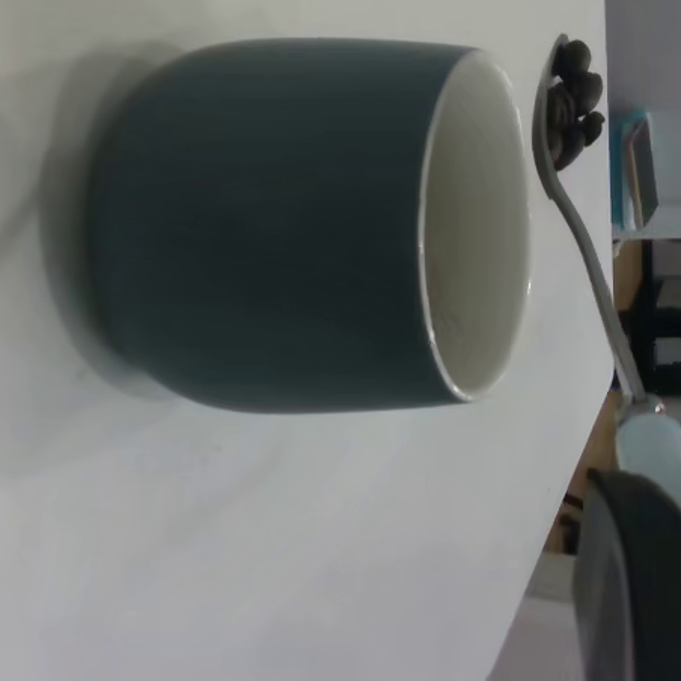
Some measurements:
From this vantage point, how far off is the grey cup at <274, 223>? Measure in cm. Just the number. 19
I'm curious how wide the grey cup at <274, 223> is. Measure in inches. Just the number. 5
